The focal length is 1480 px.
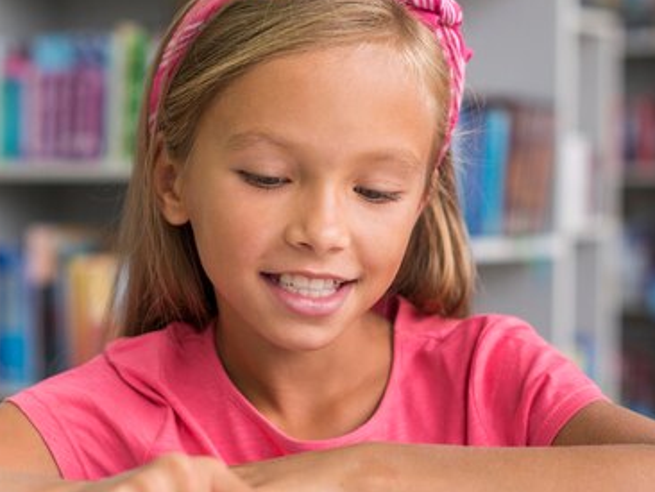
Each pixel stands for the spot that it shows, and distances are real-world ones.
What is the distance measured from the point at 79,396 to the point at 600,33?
3101 millimetres

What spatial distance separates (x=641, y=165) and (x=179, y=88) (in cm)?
415

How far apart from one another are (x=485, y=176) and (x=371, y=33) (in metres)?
1.59

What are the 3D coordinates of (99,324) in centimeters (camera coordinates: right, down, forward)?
(-43, 15, 281)

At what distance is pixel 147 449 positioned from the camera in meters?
1.23

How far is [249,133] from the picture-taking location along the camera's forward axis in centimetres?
111

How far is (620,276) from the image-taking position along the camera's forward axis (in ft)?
16.8

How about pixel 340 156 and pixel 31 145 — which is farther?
pixel 31 145

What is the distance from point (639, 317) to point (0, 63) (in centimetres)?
297

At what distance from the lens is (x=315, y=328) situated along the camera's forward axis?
3.71 feet

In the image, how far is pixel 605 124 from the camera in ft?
13.4

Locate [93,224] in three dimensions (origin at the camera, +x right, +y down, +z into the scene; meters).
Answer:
(-0.51, -0.05, 3.22)

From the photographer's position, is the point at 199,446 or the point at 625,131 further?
the point at 625,131

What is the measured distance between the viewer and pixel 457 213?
136 centimetres

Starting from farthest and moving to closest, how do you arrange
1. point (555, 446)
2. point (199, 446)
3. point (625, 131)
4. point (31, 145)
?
point (625, 131)
point (31, 145)
point (199, 446)
point (555, 446)

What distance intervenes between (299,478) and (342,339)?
0.37m

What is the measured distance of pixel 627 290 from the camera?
16.8ft

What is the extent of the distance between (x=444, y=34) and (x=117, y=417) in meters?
0.42

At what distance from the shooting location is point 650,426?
105 centimetres

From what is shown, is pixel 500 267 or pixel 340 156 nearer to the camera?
pixel 340 156

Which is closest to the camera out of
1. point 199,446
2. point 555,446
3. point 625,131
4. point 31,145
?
point 555,446

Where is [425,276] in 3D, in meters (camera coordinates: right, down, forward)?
(0.09, 0.03, 1.35)

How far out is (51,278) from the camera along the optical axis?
9.54 ft
